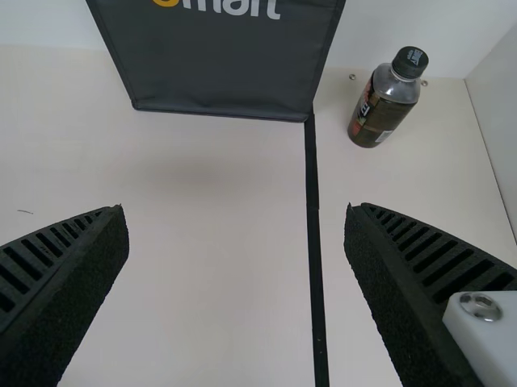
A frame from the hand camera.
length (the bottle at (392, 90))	6.5 inches.
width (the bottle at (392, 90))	2.8 inches.
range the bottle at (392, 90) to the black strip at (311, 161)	6.1 inches.
